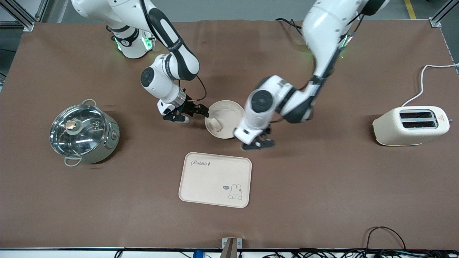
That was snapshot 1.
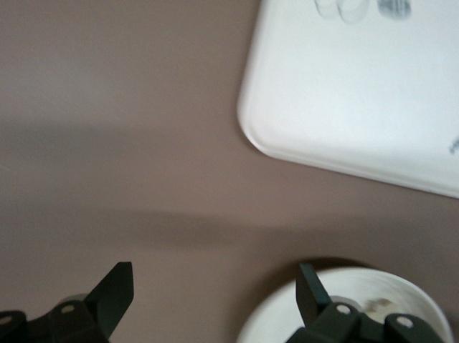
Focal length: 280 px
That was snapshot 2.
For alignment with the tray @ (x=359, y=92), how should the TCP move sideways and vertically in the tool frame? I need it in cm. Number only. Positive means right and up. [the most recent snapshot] [11.6, 12.4]
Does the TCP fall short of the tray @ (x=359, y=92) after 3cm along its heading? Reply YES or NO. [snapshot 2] YES
